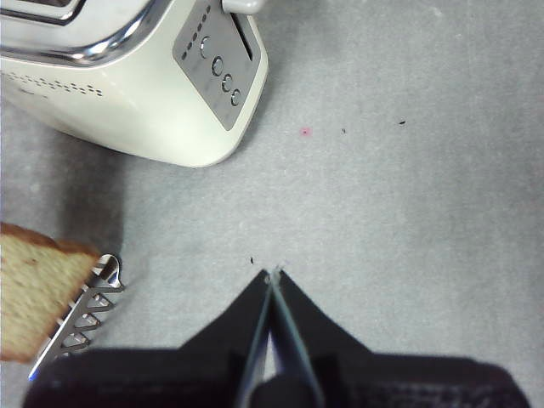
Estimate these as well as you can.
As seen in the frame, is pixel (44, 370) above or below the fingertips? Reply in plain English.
Pixel (44, 370) appears below the fingertips in the frame.

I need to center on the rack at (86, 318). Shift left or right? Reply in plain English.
The rack at (86, 318) lies to the gripper's left.

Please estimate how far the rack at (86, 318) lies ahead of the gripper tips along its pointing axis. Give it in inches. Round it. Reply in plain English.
In the gripper's forward direction, the gap from the tips to the rack at (86, 318) measures 7 in.

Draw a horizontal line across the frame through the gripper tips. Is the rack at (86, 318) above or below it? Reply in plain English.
In the frame, the rack at (86, 318) is below the gripper tips.

